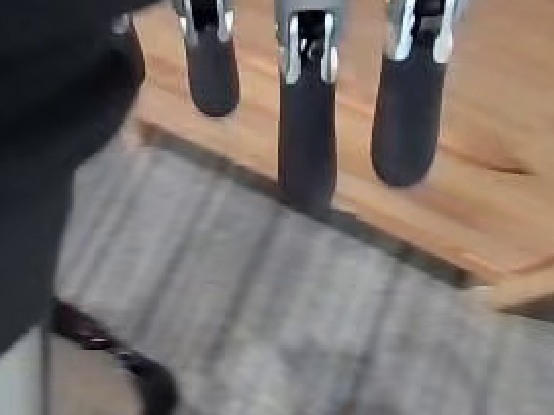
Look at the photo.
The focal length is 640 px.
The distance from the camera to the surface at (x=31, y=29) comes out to 0.058 m.
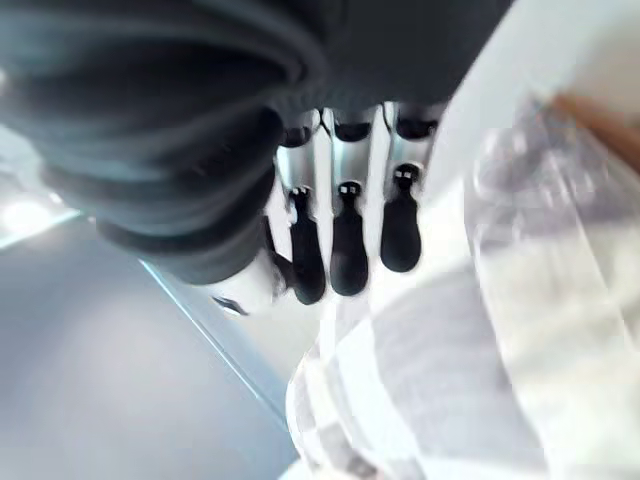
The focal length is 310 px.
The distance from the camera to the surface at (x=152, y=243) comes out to 0.083 m.
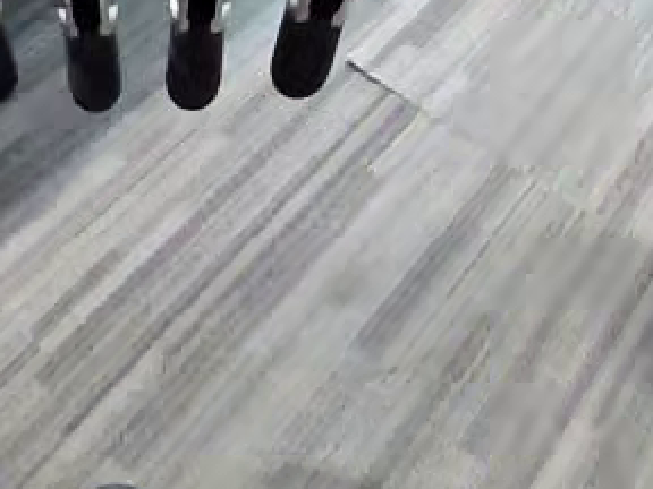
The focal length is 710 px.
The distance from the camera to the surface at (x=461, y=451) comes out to 0.595 m.
